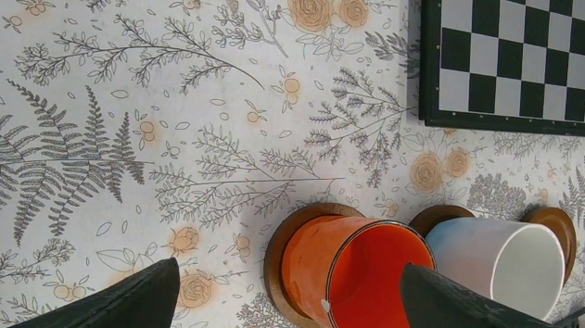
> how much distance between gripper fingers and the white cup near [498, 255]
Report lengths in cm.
Distance is 21.1 cm.
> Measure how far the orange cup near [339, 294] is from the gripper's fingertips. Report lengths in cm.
Approximately 19.7 cm.
